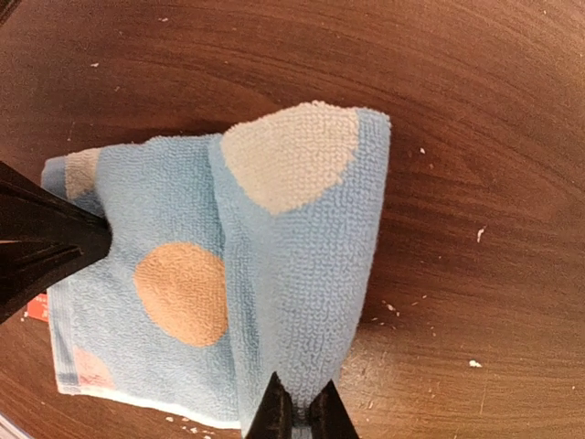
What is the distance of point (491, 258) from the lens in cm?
13.1

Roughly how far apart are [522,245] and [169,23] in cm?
22.0

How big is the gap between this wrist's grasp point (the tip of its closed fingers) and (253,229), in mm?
53

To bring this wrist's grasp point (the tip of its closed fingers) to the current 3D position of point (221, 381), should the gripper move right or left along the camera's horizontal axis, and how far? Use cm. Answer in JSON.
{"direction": "left", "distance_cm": 3.3}

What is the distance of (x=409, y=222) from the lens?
132 mm

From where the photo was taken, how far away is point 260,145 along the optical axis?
0.087 meters

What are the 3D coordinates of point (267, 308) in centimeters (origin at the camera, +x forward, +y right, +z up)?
(8.7, -0.9, -2.6)

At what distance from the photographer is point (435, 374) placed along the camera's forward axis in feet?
0.436

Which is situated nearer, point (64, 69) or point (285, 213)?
point (285, 213)

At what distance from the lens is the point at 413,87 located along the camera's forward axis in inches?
5.18

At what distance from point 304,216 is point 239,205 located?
1.21 inches

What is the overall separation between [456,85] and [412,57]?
2.6cm

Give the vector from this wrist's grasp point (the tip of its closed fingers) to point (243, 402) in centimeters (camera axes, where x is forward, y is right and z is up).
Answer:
(1.7, -2.3, -2.0)

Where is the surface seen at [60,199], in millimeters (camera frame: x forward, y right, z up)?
(105, -100, 8)

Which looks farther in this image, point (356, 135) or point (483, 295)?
point (483, 295)

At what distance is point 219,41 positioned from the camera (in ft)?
0.440

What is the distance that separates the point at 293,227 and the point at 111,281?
0.323 ft

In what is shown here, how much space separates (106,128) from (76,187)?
37 mm

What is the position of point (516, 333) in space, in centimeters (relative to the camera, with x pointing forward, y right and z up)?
(13.1, 11.9, -6.3)

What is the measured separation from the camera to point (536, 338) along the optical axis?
0.130m

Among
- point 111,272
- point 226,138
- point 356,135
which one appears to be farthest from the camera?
point 111,272

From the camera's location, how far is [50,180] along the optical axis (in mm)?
116

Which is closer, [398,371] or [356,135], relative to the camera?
[356,135]

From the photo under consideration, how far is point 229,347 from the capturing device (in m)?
0.114

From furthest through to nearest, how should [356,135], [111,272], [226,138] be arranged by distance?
[111,272] → [226,138] → [356,135]

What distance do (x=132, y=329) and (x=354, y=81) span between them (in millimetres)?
152

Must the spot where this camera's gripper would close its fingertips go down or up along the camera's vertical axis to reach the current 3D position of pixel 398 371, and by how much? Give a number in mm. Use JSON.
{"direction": "down", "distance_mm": 21}
